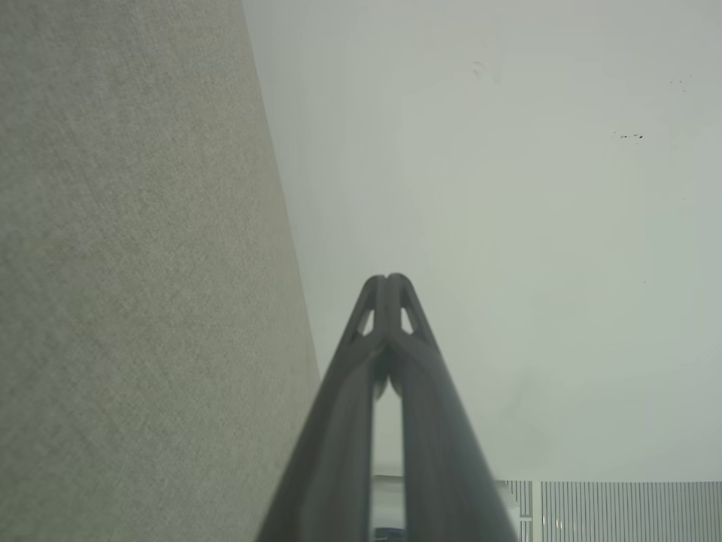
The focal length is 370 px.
sensor-to-point (125, 81) distance	17.2cm.
point (176, 373) / point (125, 81) distance	14.9cm.
estimated depth of point (614, 379)	81.7cm.
point (596, 421) distance from lens	91.9cm.
nearer of point (540, 200) and point (79, 323)	Point (79, 323).
